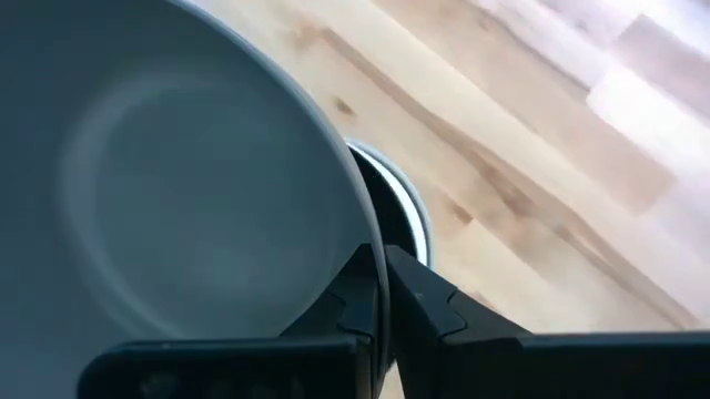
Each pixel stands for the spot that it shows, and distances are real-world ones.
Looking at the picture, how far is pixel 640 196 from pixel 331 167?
30.0 cm

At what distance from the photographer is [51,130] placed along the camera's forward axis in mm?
127

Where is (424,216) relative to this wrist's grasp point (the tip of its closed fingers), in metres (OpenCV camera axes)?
(0.051, -0.003, 0.209)

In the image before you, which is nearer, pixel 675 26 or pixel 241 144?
pixel 241 144

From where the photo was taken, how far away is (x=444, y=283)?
80mm

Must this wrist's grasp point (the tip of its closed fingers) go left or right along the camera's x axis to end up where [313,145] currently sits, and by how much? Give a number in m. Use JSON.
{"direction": "left", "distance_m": 0.024}

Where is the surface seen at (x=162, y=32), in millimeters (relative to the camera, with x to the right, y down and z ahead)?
(-59, -52, 111)

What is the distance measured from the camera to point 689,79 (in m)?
0.292

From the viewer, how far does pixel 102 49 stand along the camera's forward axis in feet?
0.377

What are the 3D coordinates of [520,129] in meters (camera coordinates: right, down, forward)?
(0.145, -0.061, 0.312)

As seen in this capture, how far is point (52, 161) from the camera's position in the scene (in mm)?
132

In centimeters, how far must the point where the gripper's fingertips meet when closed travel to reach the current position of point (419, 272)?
2.4

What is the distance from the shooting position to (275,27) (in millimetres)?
356

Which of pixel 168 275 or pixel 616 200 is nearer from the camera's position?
pixel 168 275

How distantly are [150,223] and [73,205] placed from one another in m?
0.031

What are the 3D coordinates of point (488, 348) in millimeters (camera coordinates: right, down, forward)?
(18, 20, 48)

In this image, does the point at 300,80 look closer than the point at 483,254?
No

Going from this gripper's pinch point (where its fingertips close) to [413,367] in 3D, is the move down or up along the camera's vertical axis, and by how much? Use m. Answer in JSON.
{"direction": "down", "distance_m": 0.018}

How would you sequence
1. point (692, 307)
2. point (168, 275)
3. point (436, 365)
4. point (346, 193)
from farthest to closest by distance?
point (692, 307) > point (168, 275) > point (346, 193) > point (436, 365)

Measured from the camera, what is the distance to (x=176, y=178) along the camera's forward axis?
0.431 feet

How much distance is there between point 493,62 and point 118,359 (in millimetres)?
348

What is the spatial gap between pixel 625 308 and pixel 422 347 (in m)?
0.308

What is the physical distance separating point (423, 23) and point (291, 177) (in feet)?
0.897

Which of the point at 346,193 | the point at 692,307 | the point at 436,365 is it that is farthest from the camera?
the point at 692,307

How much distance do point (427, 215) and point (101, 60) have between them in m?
0.258

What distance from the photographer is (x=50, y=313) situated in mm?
137

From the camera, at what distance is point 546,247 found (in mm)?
303
